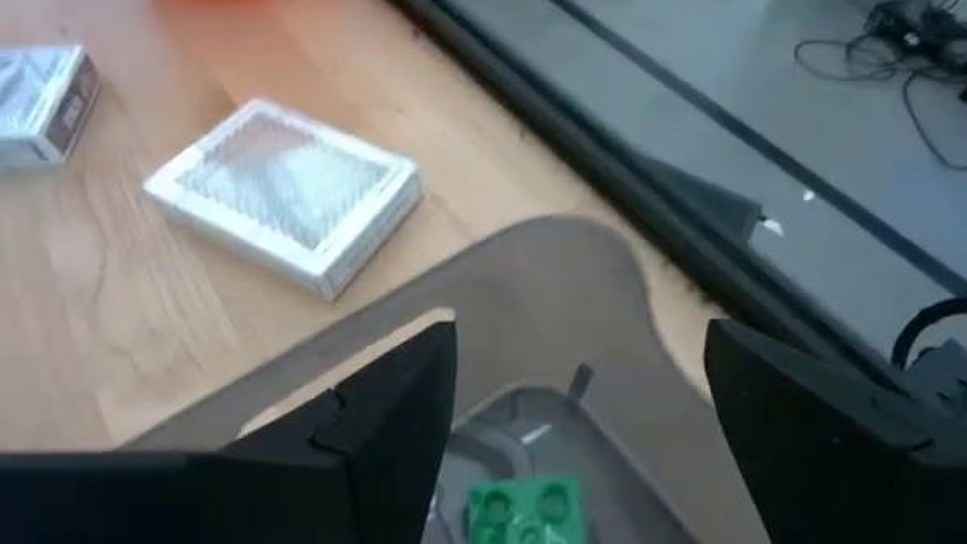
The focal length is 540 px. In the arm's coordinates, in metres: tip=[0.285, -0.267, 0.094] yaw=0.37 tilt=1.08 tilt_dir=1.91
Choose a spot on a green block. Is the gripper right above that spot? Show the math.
Green block: at (524, 510)
Going straight down, the gripper lands at: (544, 479)
Gap right in the picture ~ -0.007 m
Gap up in the picture ~ -0.015 m
Picture right, in the arm's axes = (cos(yaw), sin(yaw)) = (cos(0.37), sin(0.37)) = (0.932, 0.362)
Picture up, in the arm's axes = (-sin(yaw), cos(yaw)) = (-0.362, 0.932)
Move = gap right * picture right + gap up * picture up = -0.007 * (0.932, 0.362) + (-0.015) * (-0.362, 0.932) = (-0.001, -0.017) m
New position = tip + move = (0.285, -0.267) + (-0.001, -0.017) = (0.284, -0.284) m
Length of the move = sqrt((-0.001)**2 + (-0.017)**2) = 0.017 m
Lined up (within 0.02 m)? 0.017 < 0.02, so yes
